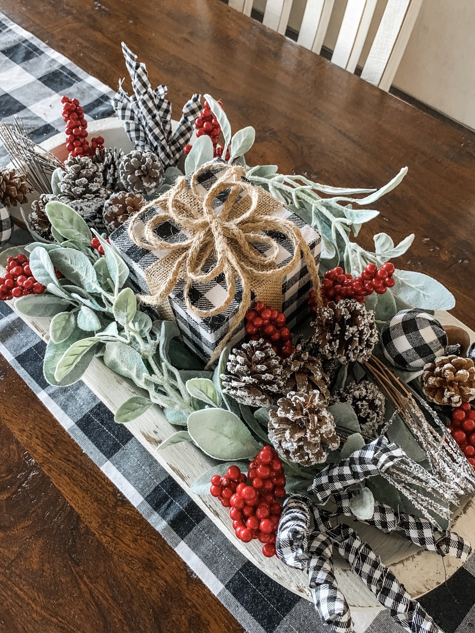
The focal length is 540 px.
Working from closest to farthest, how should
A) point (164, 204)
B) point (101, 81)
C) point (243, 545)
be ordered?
point (243, 545), point (164, 204), point (101, 81)

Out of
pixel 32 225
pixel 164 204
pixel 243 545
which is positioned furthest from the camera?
pixel 32 225

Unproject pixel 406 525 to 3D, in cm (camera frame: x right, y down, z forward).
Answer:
(11, 14, 36)

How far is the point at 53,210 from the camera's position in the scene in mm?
456

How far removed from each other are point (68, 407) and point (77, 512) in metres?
0.11

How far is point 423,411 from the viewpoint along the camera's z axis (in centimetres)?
42

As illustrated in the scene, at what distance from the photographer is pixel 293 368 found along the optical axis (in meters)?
0.39

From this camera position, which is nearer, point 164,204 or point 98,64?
point 164,204

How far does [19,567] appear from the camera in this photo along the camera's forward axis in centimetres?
44

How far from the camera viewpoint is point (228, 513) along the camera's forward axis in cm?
38

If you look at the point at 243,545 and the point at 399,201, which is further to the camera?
the point at 399,201

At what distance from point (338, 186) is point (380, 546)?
45 cm

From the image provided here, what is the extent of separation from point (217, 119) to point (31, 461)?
39 cm

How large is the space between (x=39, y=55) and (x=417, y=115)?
0.59 metres

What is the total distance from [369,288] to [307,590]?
220 millimetres

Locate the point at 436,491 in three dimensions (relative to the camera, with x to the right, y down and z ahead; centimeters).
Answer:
(14, 12, 38)

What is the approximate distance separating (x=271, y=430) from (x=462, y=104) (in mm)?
1443

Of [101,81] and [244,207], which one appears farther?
[101,81]

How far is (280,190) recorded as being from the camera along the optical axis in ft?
1.83

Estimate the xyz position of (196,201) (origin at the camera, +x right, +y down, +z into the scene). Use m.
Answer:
(-0.03, -0.09, 0.45)

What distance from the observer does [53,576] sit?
1.44 feet

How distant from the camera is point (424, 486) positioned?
1.15ft

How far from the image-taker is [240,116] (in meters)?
0.75
